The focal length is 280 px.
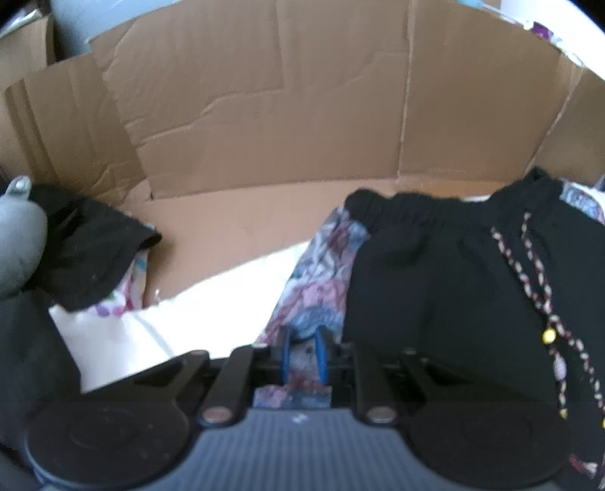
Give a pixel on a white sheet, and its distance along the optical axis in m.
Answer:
(125, 340), 0.167 m

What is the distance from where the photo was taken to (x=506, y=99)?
216 mm

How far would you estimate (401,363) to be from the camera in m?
0.084

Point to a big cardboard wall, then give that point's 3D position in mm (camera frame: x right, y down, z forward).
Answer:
(265, 113), at (-36, -144, 240)

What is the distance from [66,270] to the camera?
0.171m

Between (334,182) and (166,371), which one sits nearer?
(166,371)

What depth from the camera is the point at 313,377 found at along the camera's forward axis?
0.494 ft

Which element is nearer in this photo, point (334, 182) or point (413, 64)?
point (413, 64)

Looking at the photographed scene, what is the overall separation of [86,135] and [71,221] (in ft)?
0.371

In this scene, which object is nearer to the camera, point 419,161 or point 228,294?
point 228,294

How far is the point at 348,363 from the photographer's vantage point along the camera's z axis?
0.305 feet

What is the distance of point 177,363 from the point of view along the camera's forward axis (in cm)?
8.2

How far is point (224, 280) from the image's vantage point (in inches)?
8.40

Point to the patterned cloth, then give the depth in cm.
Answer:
(314, 286), 17.6 cm

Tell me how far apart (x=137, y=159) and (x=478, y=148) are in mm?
410

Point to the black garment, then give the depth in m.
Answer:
(446, 280), 0.181 m

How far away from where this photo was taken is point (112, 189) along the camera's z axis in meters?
0.296

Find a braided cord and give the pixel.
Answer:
(547, 305)

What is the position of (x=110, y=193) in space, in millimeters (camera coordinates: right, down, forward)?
(-254, -92, 297)

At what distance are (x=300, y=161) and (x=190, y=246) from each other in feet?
0.478

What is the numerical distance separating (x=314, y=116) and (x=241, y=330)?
20.6 cm

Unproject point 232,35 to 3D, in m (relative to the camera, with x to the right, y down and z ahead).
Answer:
(-0.059, -0.194, 0.174)
